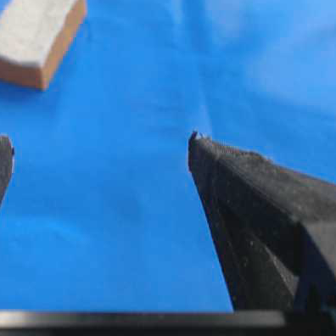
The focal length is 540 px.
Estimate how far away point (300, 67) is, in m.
0.467
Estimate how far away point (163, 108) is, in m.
0.432
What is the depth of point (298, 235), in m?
0.092
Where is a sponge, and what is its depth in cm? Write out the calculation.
Pixel: (34, 30)
Edges: (1, 13), (67, 49)
Apparent size = √((67 − 1)² + (49 − 13)²) = 75 px
True size ≈ 6.4 cm
Distance from the camera = focal length × true size ÷ apparent size = 540 × 6.4 ÷ 75 = 46.1 cm
